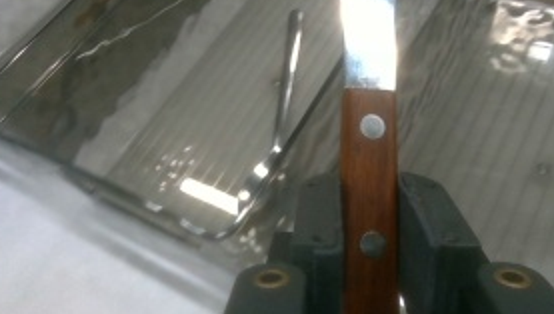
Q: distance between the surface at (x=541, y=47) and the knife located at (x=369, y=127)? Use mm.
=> About 256mm apart.
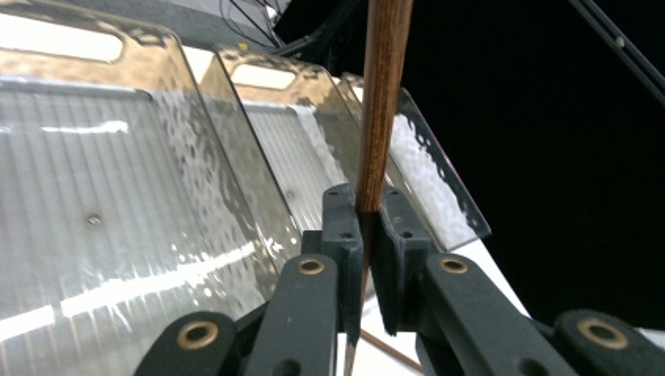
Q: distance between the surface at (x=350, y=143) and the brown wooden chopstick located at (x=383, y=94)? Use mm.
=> About 354mm apart.
